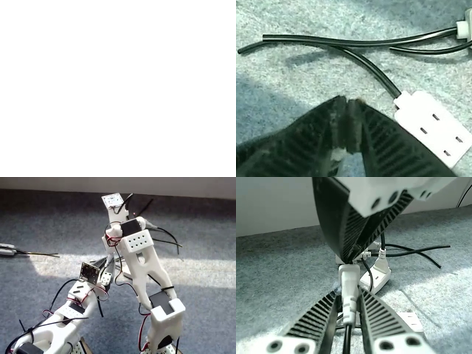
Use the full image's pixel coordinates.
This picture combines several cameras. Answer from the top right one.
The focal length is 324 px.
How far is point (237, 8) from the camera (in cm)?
20.8
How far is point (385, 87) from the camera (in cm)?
21.4
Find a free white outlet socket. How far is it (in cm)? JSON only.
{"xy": [433, 130], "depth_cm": 21.8}
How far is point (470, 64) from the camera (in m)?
0.210
